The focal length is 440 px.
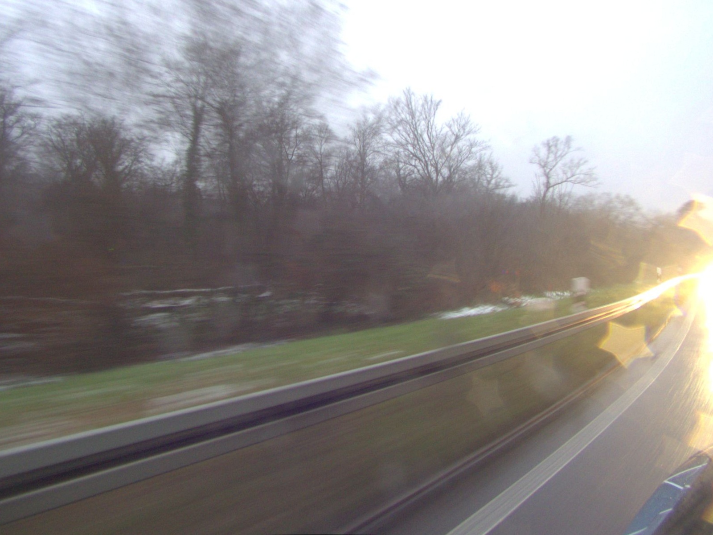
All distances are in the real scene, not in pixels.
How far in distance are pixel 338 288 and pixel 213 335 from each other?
3399mm

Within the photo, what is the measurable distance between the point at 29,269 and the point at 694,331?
13575 millimetres

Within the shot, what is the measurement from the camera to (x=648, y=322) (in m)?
10.7

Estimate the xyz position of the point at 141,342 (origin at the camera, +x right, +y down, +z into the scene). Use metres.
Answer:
(-4.86, 1.64, 9.70)

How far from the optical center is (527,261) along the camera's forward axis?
25.7m

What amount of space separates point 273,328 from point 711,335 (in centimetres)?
984

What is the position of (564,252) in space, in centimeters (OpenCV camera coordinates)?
(1524, -109, 3383)

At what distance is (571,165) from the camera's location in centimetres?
6074

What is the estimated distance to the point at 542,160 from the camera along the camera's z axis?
66.5 metres

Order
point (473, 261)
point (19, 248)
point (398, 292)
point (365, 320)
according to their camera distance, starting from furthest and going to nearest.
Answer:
point (473, 261)
point (398, 292)
point (365, 320)
point (19, 248)

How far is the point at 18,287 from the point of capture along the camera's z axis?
309 inches

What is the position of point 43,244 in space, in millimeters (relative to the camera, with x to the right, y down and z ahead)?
(-5927, -410, 7957)

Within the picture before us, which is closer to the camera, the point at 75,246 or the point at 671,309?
the point at 75,246

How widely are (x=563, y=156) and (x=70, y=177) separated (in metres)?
65.9

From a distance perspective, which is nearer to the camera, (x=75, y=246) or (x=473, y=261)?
(x=75, y=246)

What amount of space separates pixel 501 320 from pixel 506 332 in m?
1.86

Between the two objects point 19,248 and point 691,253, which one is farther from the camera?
point 691,253

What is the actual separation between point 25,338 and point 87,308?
67.3 inches

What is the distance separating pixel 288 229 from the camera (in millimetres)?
16243

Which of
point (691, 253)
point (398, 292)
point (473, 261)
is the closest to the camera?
point (398, 292)

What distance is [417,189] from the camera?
129 ft

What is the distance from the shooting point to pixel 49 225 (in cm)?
818

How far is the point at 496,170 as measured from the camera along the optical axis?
242ft
